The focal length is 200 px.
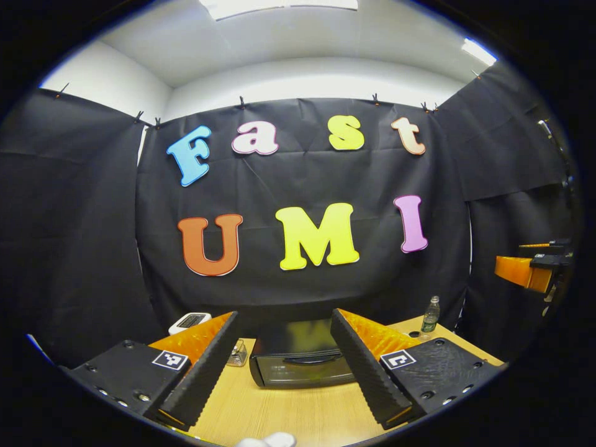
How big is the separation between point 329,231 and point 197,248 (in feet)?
1.784

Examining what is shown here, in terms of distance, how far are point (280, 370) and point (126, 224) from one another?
2.779 feet

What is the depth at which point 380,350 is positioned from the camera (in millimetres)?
77

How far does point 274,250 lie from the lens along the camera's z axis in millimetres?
744

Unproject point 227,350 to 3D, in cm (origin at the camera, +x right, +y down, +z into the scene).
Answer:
(-4.5, 9.5, 9.9)

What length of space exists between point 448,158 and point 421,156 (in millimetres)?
197

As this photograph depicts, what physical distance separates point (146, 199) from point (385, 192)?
1.087 m

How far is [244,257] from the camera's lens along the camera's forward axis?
28.90 inches

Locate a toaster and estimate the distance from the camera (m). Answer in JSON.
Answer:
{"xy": [190, 321], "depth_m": 0.541}

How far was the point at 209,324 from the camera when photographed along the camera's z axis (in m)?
0.109

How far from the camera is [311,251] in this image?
0.748 meters

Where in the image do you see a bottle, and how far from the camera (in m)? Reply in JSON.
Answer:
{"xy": [430, 314], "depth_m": 0.464}

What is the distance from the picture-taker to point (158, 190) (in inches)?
29.60

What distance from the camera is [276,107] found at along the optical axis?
0.840 metres

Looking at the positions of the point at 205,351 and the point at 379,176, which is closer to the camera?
the point at 205,351

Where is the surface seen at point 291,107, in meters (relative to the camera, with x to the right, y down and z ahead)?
(-0.024, -0.672, 0.844)

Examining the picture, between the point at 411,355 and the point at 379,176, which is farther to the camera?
the point at 379,176

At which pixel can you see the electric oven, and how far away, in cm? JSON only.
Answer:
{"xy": [300, 363], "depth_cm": 32.2}

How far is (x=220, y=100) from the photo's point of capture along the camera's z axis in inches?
35.62

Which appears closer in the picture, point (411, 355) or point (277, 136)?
point (411, 355)

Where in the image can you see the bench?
(290,413)
